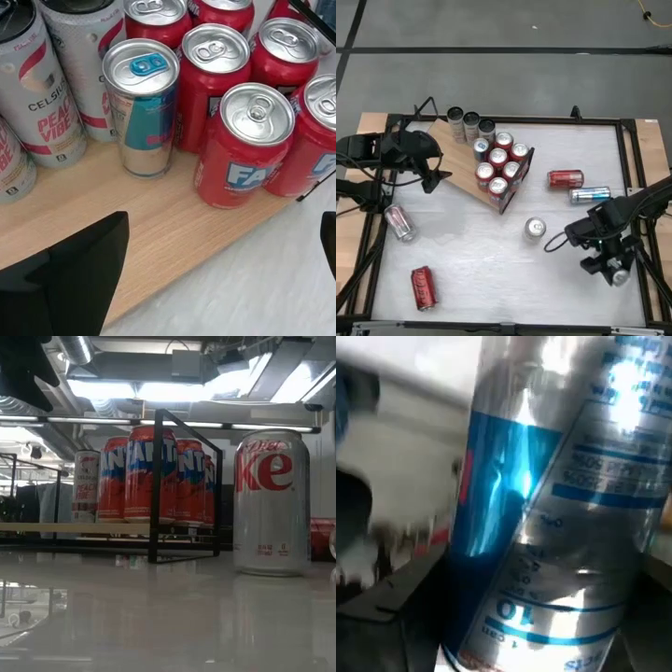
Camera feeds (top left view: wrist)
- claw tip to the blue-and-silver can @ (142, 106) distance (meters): 0.122
